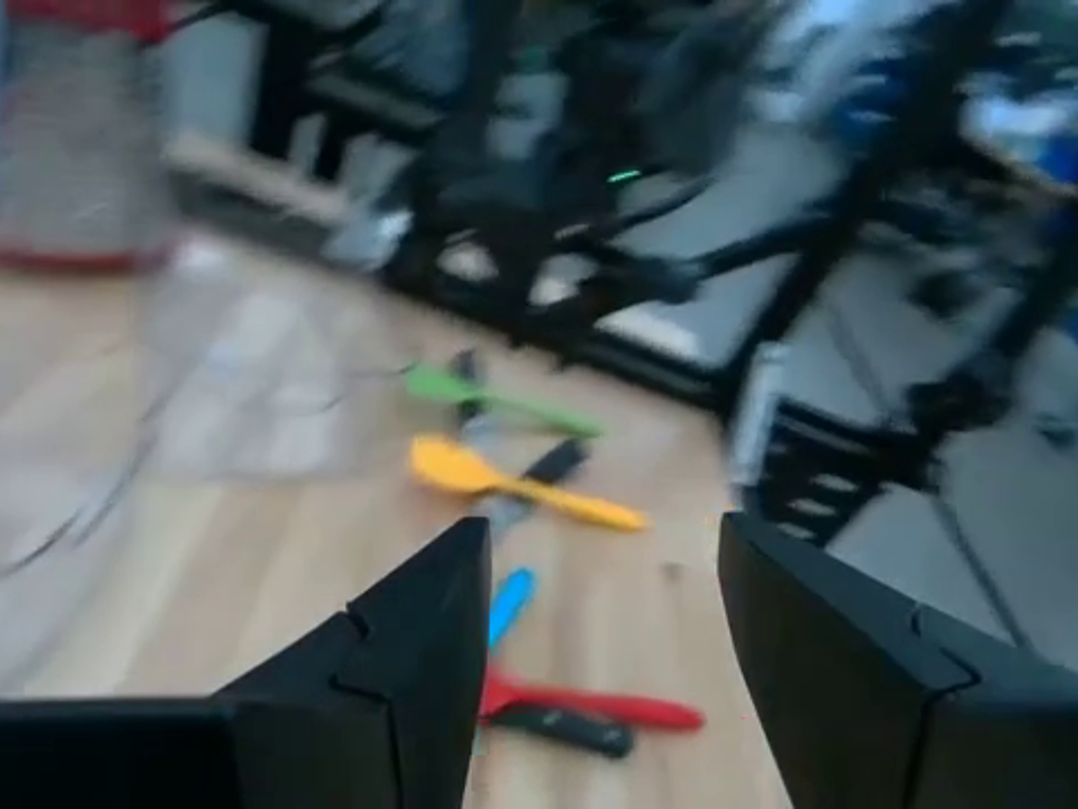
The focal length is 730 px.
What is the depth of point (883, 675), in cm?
6.4
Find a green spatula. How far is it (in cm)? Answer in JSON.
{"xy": [432, 383], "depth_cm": 62.5}
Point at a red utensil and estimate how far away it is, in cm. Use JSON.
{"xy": [663, 715], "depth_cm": 45.8}
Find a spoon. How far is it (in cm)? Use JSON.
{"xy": [448, 464], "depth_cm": 54.3}
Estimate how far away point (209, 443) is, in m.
0.496
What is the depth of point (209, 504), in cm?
46.0
